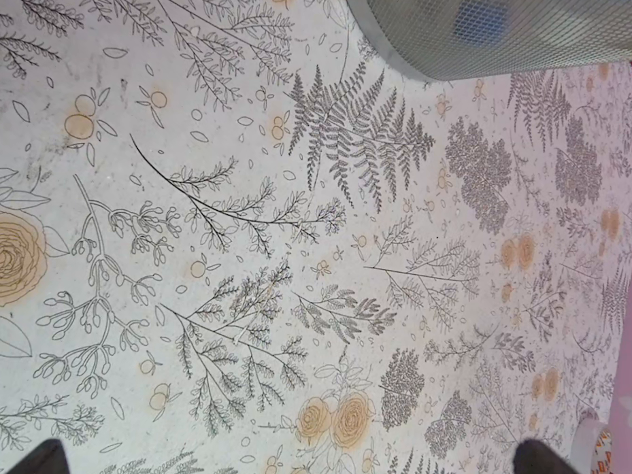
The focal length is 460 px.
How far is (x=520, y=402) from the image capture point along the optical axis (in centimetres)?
54.7

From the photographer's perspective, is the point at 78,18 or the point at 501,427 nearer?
the point at 78,18

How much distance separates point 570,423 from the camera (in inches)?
25.74

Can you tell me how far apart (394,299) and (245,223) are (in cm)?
15.7

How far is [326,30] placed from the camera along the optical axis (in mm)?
305

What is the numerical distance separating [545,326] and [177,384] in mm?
477

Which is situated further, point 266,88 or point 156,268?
point 266,88

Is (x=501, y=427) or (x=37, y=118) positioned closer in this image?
(x=37, y=118)

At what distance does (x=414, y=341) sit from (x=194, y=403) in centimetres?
20.4

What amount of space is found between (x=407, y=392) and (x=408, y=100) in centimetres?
23.0

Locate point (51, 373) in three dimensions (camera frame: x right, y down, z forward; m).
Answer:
(-0.126, 0.060, 0.216)

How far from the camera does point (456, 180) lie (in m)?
0.423

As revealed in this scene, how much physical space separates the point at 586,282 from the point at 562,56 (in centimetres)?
47.1

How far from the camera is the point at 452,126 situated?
412mm

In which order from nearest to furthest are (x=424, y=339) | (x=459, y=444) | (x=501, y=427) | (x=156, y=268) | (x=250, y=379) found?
(x=156, y=268) < (x=250, y=379) < (x=424, y=339) < (x=459, y=444) < (x=501, y=427)

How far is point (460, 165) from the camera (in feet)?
1.396

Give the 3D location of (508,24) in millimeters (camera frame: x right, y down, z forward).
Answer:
(111, -115, 262)

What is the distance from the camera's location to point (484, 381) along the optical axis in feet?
1.607

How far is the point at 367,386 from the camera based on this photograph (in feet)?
1.207

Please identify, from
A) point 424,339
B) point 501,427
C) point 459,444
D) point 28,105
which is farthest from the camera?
point 501,427

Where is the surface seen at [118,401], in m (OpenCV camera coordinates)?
(-0.103, 0.079, 0.239)

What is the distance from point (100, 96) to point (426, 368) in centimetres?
33.6

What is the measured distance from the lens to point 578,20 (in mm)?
237
